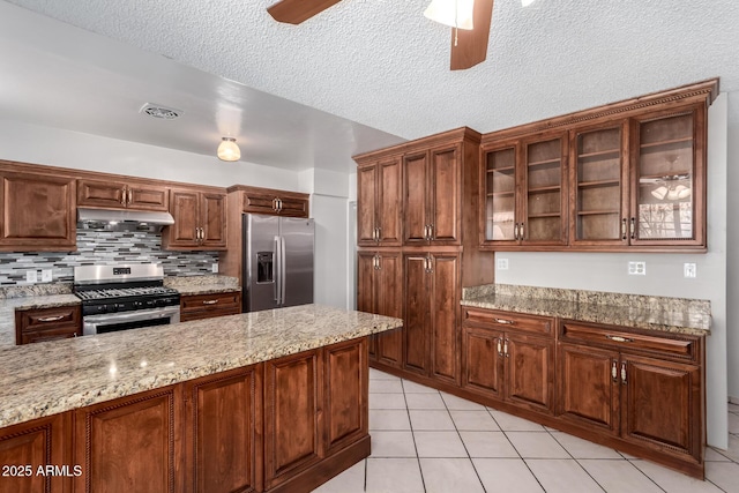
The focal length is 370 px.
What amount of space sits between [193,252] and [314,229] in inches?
59.9

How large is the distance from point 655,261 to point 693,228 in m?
0.44

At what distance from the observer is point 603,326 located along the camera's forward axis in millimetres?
2494

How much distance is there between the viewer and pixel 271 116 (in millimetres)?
3164

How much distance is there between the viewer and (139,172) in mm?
4043

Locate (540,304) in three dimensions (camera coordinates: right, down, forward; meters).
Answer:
(1.42, 0.48, 3.06)

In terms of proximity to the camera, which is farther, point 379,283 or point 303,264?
point 303,264

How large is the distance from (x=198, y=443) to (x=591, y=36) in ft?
8.75

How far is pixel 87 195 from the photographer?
3.60m

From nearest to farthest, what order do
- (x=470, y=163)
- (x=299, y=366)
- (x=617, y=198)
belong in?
(x=299, y=366) → (x=617, y=198) → (x=470, y=163)

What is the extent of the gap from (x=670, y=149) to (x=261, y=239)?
3.89m

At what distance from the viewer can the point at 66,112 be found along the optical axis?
311 cm

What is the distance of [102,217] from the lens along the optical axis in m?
3.57

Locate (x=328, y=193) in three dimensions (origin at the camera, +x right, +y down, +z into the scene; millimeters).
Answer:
(-588, -762, 5312)

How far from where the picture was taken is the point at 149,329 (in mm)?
2006

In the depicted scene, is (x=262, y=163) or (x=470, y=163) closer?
(x=470, y=163)

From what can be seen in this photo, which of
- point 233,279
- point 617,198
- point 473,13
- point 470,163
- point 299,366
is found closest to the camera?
point 473,13

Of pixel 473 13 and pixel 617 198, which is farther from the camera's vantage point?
pixel 617 198

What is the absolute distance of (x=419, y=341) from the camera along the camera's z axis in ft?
11.9

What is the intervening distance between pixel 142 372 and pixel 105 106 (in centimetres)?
261

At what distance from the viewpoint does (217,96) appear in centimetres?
273

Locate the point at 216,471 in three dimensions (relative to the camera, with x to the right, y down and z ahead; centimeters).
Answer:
(-67, 98, 161)

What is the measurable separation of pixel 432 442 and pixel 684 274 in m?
2.17
